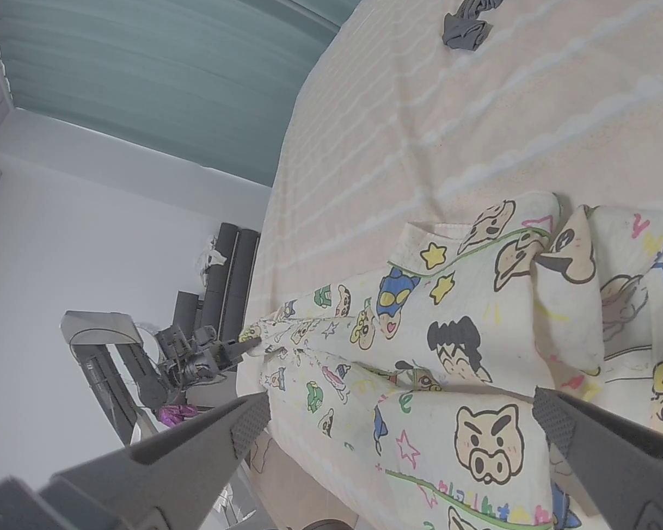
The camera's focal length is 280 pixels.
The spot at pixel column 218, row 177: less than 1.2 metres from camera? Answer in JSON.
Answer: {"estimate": false}
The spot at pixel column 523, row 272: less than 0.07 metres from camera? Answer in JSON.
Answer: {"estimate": false}
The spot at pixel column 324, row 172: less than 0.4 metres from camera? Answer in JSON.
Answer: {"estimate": false}
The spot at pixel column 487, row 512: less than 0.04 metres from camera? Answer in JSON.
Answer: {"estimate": false}
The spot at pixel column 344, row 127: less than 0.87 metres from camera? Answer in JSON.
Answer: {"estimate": true}
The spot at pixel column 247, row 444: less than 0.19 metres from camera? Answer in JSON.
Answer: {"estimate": true}
